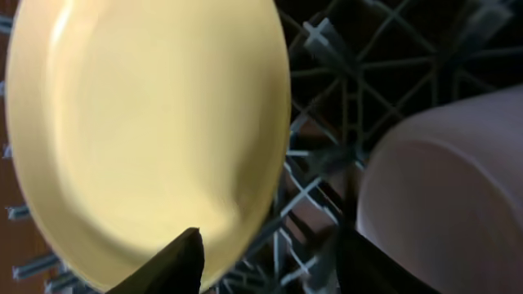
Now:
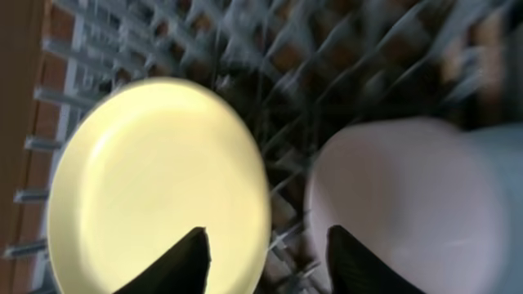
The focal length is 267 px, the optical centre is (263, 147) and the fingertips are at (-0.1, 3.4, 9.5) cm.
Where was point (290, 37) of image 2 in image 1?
out of view
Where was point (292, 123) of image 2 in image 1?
[326, 91]
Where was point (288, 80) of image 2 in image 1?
[315, 27]
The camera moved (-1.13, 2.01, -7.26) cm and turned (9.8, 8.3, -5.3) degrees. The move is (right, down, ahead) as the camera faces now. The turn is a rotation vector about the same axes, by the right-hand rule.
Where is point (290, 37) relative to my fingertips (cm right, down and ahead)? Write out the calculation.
Same point in image 1: out of view, so can't triangulate
Depth: about 27.7 cm
Right of the camera = (x - centre x) * depth / focal length = (290 - 263) * 27.7 / 267 = 2.8 cm
Down from the camera = (y - centre y) * depth / focal length = (37 - 147) * 27.7 / 267 = -11.4 cm
Offset = (right, down, depth) - fingertips = (2.8, -11.4, 27.7) - (-0.1, 3.4, 9.5) = (2.9, -14.8, 18.2) cm
Between the fingers? no
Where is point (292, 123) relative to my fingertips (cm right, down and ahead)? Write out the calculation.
Same point in image 1: (326, 91)
Lens distortion: small
Without the rotation = (326, 91) rotated by (-9.8, -8.3, 5.3) degrees = (288, 142)
Parallax in y = 142 - 123 = 19 px
Pixels from centre = 142 - 147 = -5 px
Depth = (focal length * move down - pixels from centre * move ahead) / parallax = (267 * 2.01 - (-5) * (-7.26)) / 19 = (536.67 - 36.3) / 19 = 500.37 / 19 = 26.3 cm
Right of the camera = (x - centre x) * depth / focal length = (292 - 263) * 26.3 / 267 = 2.9 cm
Down from the camera = (y - centre y) * depth / focal length = (123 - 147) * 26.3 / 267 = -2.4 cm
Offset = (right, down, depth) - fingertips = (2.9, -2.4, 26.3) - (-0.1, 3.4, 9.5) = (3.0, -5.8, 16.8) cm
Between the fingers? no
